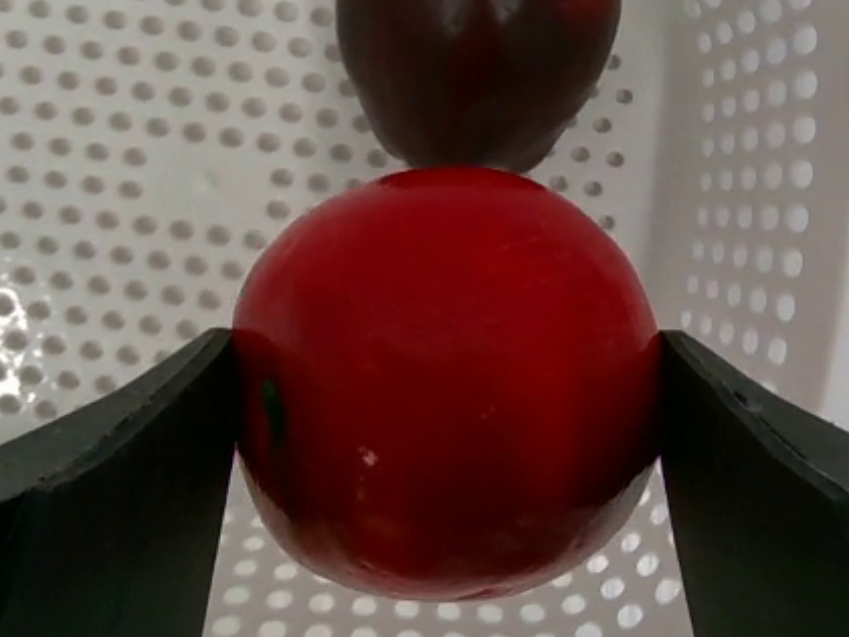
> To get to the red tomato at (445, 334) in this view, which way must the perforated white basket at (87, 89) slide, left or right?
right
> Going by the picture alone, is the red tomato at (445, 334) up or down from the perforated white basket at (87, 89)? One word.
down
> The perforated white basket at (87, 89) doesn't move, so does the red tomato at (445, 334) have to travel farther from the camera or closer to the camera to get to it?
farther
